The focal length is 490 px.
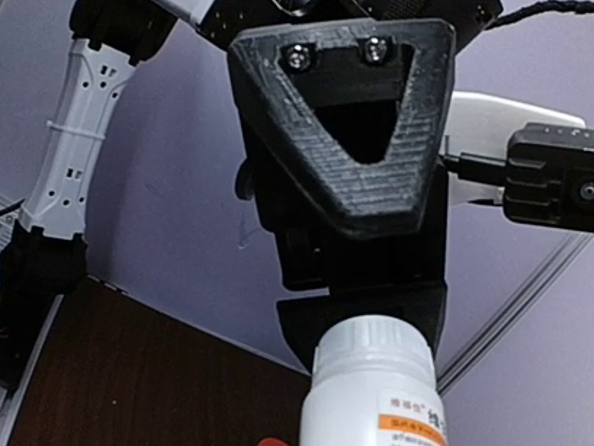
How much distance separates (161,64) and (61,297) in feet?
1.099

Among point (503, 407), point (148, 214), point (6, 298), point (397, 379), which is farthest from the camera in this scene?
point (503, 407)

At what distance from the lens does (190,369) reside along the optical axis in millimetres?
663

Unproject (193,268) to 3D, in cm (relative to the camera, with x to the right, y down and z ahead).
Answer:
(-16.5, 7.0, 77.5)

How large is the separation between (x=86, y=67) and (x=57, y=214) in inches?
5.67

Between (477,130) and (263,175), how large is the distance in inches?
3.19

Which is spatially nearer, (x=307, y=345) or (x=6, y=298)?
(x=307, y=345)

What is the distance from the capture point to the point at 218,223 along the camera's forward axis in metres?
0.744

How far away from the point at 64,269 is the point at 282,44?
42.1 cm

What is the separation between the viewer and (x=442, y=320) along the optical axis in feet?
0.557

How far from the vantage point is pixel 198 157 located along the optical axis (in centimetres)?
70.4

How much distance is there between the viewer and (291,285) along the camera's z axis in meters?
0.207

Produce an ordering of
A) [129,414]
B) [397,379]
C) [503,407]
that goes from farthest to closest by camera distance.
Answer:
[503,407] → [129,414] → [397,379]

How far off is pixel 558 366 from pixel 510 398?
0.111 meters

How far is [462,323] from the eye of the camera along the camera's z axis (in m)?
0.897

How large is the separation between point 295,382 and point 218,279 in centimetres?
20.8

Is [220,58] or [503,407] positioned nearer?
[220,58]

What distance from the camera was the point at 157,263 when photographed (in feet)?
2.505

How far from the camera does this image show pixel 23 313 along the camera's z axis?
49.8cm

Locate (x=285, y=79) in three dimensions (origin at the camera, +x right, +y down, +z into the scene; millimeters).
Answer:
(-4, -37, 125)

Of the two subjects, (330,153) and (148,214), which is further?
(148,214)

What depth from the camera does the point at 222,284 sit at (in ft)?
2.601

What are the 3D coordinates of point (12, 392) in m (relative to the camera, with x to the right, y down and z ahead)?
(-0.309, 0.173, 0.447)
